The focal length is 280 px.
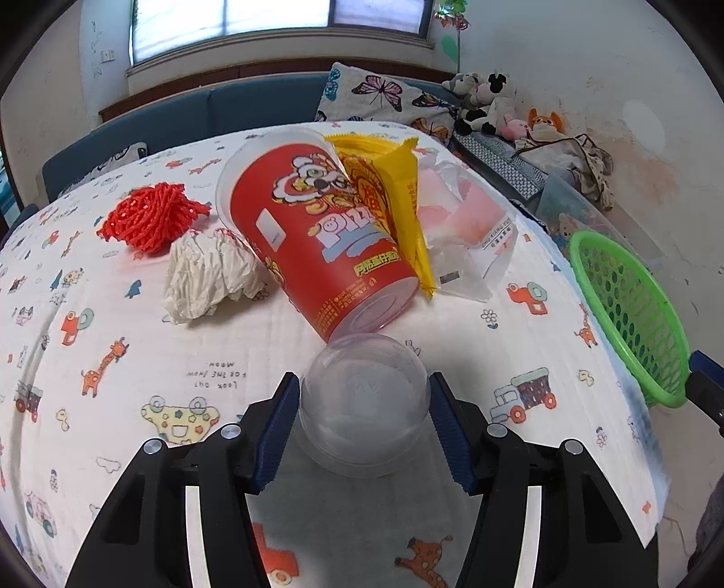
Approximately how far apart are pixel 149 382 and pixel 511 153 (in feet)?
3.924

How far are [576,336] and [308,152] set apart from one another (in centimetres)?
23.2

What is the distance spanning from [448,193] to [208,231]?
0.195m

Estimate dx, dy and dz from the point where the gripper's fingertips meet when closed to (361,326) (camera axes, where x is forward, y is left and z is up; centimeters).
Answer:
(-0.1, 0.0, 2.6)

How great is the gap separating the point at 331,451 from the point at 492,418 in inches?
3.54

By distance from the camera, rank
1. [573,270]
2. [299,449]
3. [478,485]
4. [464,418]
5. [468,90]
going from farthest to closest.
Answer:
[468,90] → [573,270] → [299,449] → [464,418] → [478,485]

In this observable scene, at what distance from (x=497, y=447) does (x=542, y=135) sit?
3.879 ft

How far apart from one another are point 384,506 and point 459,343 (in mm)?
103

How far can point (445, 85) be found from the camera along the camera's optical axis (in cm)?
98.1

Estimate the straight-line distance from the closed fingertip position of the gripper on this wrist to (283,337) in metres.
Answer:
0.053

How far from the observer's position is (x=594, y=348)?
16.7cm

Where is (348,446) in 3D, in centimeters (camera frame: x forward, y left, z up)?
(9.8, 0.5, -5.3)

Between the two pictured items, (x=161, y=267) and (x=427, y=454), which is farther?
(x=161, y=267)

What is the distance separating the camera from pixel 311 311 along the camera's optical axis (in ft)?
0.405

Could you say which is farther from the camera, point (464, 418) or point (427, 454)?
point (427, 454)

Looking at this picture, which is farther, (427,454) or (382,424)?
(427,454)

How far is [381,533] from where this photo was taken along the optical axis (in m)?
0.095

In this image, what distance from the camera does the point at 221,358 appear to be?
0.462ft

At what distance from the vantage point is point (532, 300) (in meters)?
0.191

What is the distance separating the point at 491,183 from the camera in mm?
967

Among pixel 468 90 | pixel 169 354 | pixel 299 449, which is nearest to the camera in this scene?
pixel 299 449

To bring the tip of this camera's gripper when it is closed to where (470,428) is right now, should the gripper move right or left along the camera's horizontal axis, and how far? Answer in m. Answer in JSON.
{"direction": "right", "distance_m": 0.035}

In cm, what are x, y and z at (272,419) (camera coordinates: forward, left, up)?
(8.3, 2.9, -3.7)

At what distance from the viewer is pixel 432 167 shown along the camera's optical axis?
7.23 inches

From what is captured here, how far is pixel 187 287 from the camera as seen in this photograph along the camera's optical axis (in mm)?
124

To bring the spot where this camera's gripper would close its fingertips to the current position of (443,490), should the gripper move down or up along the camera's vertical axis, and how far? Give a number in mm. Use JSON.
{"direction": "down", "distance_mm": 53}

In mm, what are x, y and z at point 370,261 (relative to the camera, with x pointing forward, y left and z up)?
(115, -4, 20)
